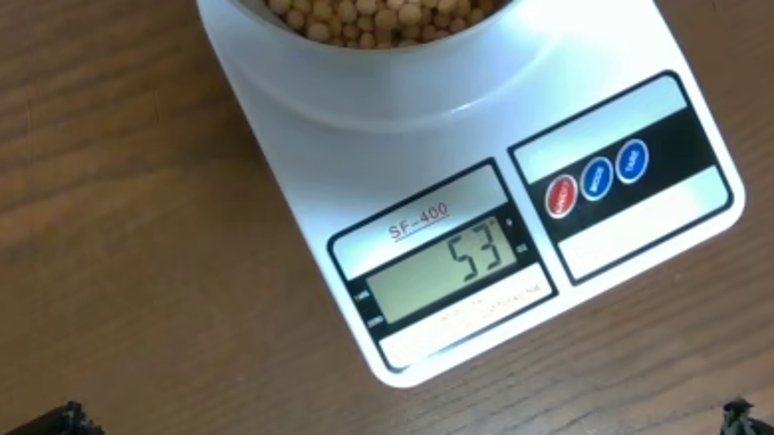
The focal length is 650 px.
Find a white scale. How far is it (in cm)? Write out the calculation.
Position in the image: (489, 203)
Edges: (281, 184), (653, 4)
Size in the image = sqrt((653 - 281)^2 + (184 - 4)^2) = 413 px
True size ≈ 14.9 cm
Depth = focal length * true size / size in the image = 650 * 14.9 / 413 = 23.5 cm
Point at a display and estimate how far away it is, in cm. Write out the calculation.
Position in the image: (471, 255)
Edges: (377, 300), (506, 238)
Size in the image = sqrt((506 - 377)^2 + (300 - 238)^2) = 143 px
True size ≈ 5.1 cm
Depth = focal length * true size / size in the image = 650 * 5.1 / 143 = 23.2 cm
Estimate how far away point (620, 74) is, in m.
0.232
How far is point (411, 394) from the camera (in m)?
0.245
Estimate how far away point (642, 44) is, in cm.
23.2
